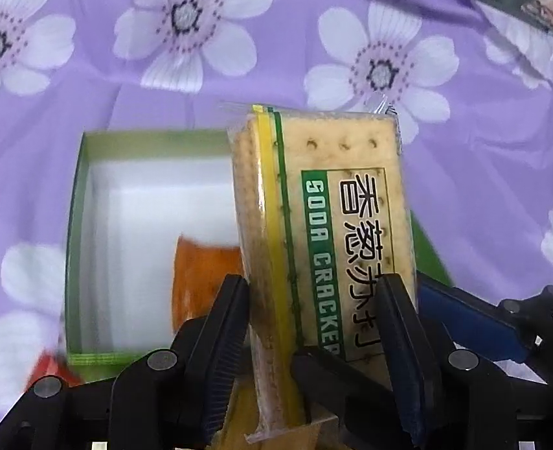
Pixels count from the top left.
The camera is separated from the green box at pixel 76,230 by 26.1 centimetres.
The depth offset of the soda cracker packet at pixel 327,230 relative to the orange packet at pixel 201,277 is -15.2 centimetres.
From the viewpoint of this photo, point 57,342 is 25.4 centimetres away.
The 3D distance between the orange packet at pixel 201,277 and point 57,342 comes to 12.3 centimetres.
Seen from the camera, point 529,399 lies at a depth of 6.5 centimetres.
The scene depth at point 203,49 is 49.6 centimetres.
